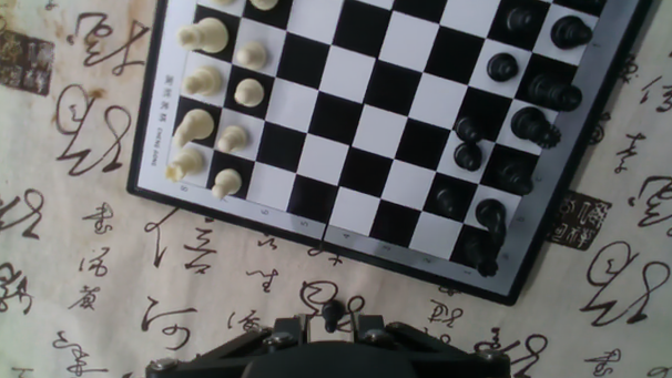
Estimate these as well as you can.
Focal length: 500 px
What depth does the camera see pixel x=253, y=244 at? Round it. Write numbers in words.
twenty-nine centimetres
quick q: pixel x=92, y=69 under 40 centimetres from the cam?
yes
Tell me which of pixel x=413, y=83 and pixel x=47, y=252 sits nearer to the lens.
pixel x=413, y=83
